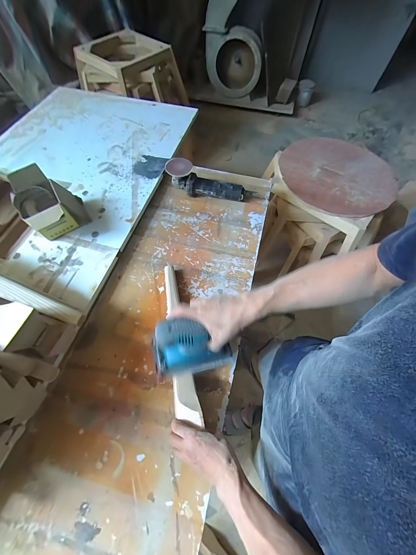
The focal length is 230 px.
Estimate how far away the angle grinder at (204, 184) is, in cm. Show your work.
Edge pixels: (165, 164), (242, 201)
Actual size ≈ 31.6 cm
Apparent size = √((242 - 165)² + (201 - 164)²) = 85 px
Distance from the camera = focal length · actual size / apparent size = 230 · 31.6 / 85 = 85.5 cm
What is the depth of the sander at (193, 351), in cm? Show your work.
Edge pixels: (152, 346), (230, 347)
Actual size ≈ 16.7 cm
Apparent size = √((230 - 152)² + (347 - 346)²) = 78 px
Distance from the camera = focal length · actual size / apparent size = 230 · 16.7 / 78 = 49.2 cm
